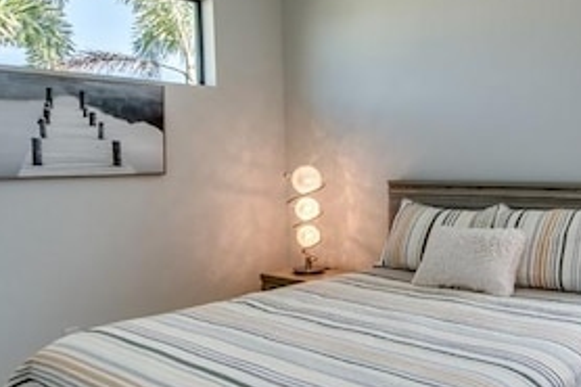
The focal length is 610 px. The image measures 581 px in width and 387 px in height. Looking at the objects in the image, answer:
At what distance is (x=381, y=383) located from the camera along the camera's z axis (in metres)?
1.60

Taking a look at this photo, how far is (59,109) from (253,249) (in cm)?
156

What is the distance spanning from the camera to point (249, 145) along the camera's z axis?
4.23 m

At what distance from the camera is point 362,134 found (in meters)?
3.94

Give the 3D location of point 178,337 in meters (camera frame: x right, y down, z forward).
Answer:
(-0.36, 0.48, 2.12)

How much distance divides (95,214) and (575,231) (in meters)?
2.52

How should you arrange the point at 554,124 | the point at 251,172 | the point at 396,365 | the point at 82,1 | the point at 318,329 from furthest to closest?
1. the point at 251,172
2. the point at 82,1
3. the point at 554,124
4. the point at 318,329
5. the point at 396,365

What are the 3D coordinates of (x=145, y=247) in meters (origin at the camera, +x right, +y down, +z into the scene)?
(-0.83, 0.32, 3.75)

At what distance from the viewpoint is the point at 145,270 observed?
3758 millimetres

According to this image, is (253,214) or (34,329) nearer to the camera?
(34,329)

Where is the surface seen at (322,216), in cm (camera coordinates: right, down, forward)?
(24, 16, 422)

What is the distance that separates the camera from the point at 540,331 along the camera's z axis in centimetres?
198

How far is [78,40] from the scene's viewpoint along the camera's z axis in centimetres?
354

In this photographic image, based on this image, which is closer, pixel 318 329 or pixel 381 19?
pixel 318 329

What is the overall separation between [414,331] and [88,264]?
2.11 metres

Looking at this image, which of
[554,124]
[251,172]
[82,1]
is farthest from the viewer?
[251,172]

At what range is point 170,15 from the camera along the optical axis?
12.9 ft

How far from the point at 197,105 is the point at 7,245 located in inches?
52.5

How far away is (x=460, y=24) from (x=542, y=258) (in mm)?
1461

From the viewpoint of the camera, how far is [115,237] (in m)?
3.63

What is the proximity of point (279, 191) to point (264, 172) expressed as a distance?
0.64 feet

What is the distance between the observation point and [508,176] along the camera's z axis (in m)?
3.16

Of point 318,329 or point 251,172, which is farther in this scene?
point 251,172
